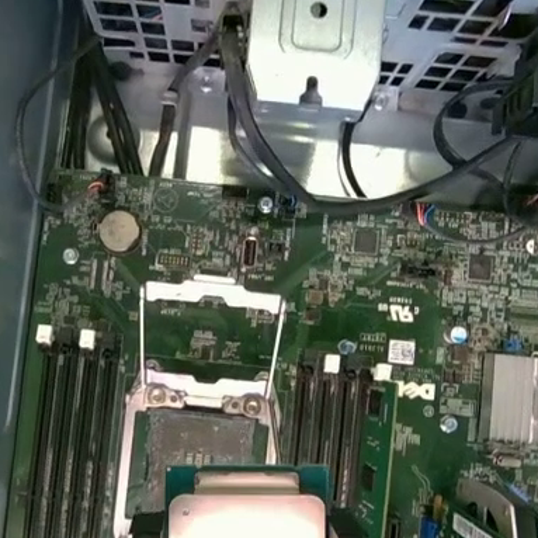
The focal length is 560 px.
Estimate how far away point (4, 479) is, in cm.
26.9
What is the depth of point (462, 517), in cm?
23.5
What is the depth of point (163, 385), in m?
0.27
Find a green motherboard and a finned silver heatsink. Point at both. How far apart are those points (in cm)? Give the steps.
Green motherboard: at (367, 319), depth ≈ 27.6 cm
Finned silver heatsink: at (533, 394), depth ≈ 26.3 cm
Difference in the image plane ≈ 8.4 cm
Depth difference = 27.6 - 26.3 = 1.3 cm
Distance = √(difference in the image plane² + depth difference²) = √(8.4² + 1.3²) = 8.5 cm
